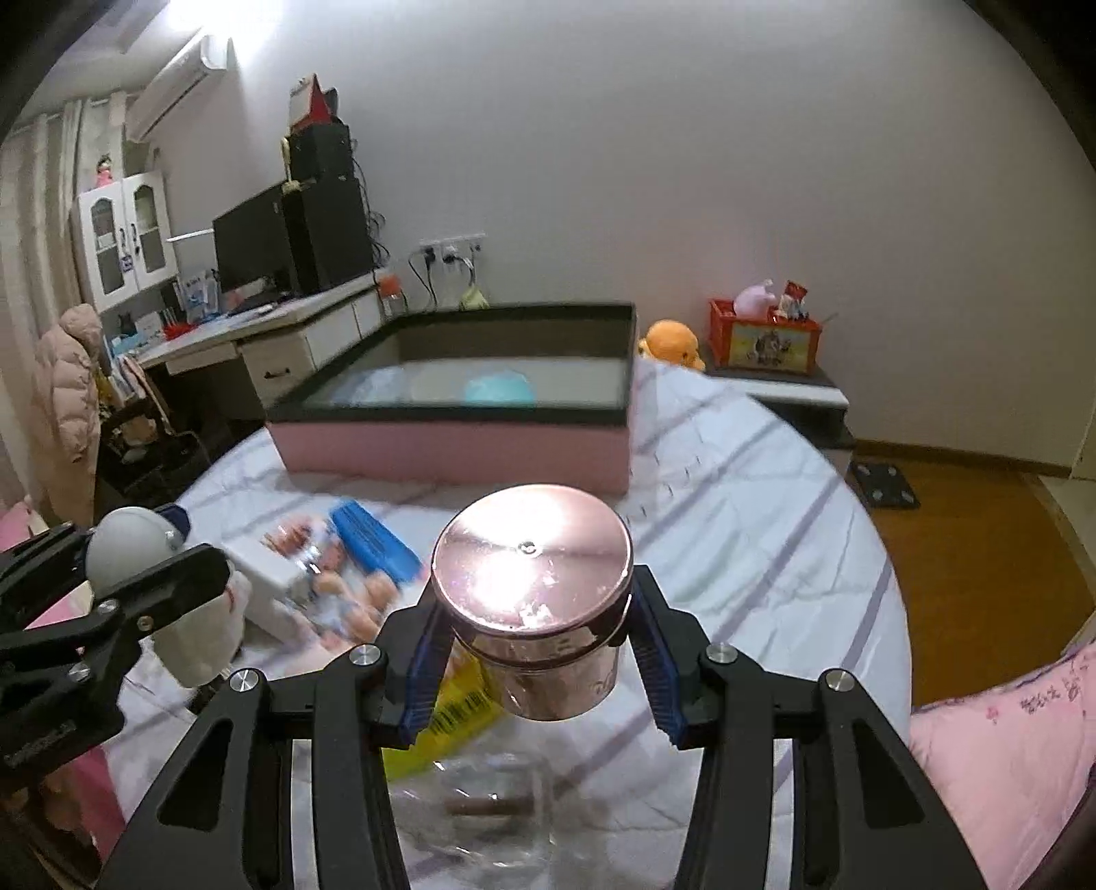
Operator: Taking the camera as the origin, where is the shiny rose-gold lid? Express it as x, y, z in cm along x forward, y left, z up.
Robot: 8.6, 0.1, -1.9
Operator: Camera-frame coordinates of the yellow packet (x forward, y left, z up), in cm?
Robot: 13.7, 2.7, -8.8
